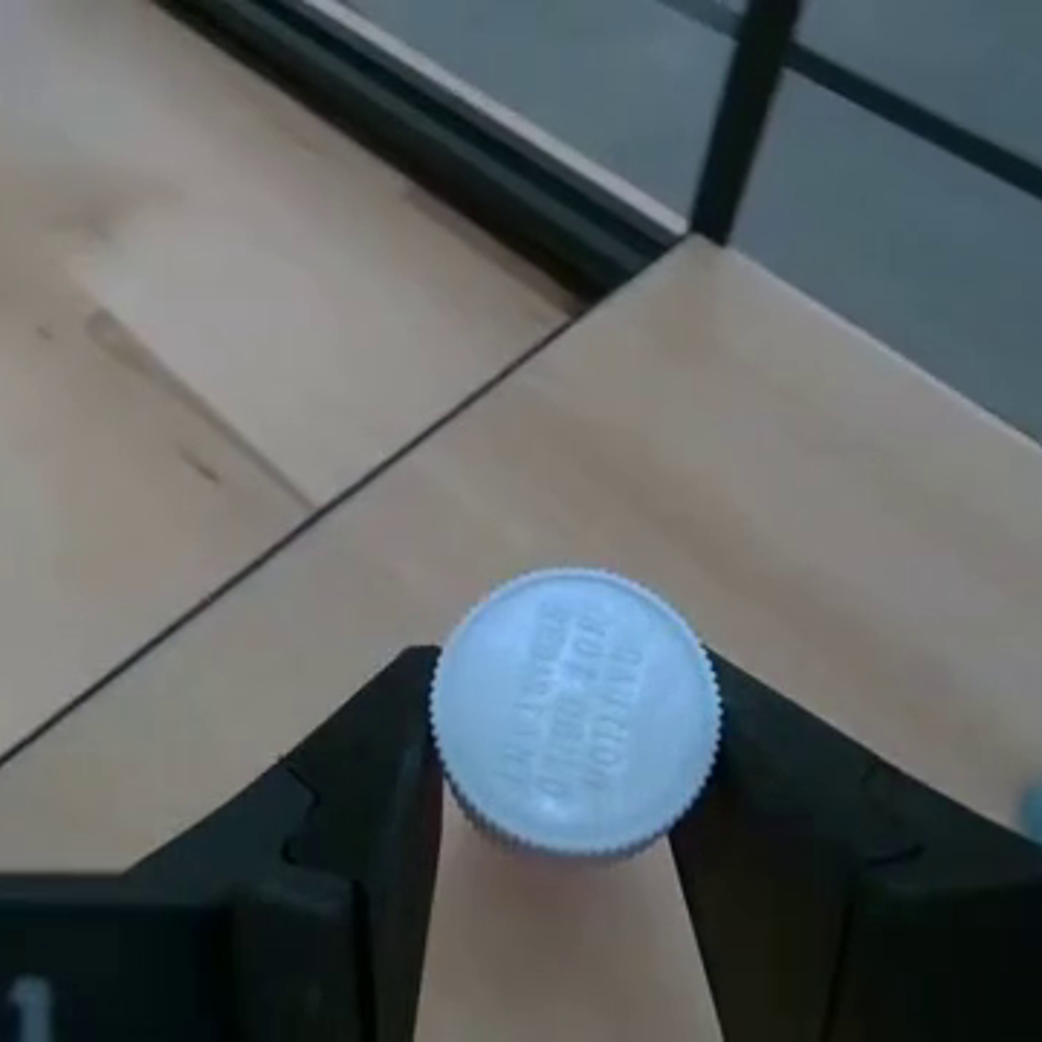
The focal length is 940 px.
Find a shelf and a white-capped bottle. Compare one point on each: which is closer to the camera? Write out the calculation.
Shelf: pixel (907, 551), depth ≈ 16.7 cm
White-capped bottle: pixel (574, 710), depth ≈ 8.4 cm
Comparison: 8.4 < 16.7
Answer: white-capped bottle
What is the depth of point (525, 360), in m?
0.190
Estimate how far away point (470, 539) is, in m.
0.169
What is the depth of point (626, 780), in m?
0.081
